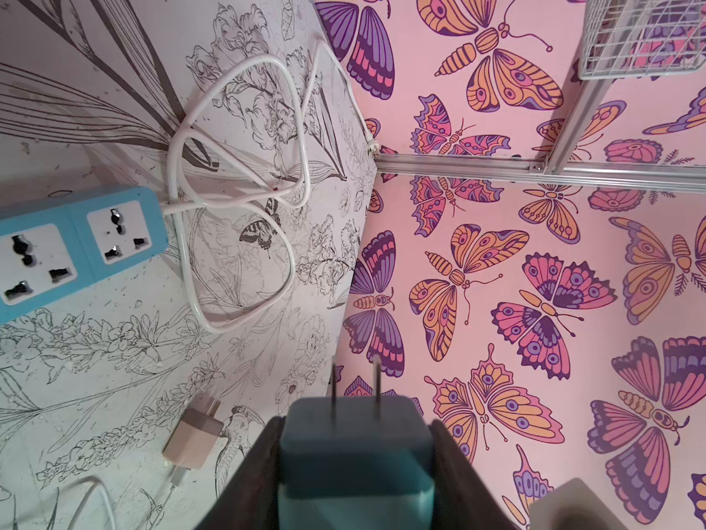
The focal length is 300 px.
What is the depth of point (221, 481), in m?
0.389
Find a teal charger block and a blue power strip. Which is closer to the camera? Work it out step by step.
Teal charger block: at (355, 455), depth ≈ 7.6 cm
Blue power strip: at (23, 255), depth ≈ 16.2 cm
Depths: 7.6 < 16.2
Answer: teal charger block
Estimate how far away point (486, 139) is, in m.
0.667
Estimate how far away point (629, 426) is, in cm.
52.4
